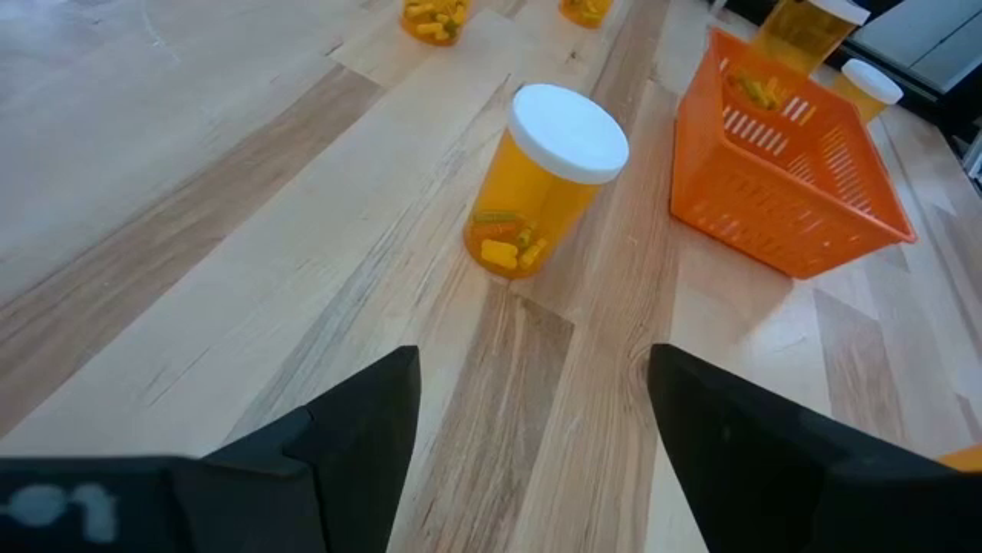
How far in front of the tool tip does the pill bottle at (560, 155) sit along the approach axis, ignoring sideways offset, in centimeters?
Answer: 6.8
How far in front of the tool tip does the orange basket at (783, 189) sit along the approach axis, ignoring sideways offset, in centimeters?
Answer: 14.2
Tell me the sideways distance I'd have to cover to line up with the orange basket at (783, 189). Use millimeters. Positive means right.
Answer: 128
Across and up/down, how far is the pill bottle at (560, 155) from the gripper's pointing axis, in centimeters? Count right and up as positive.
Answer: (1.1, 3.9)
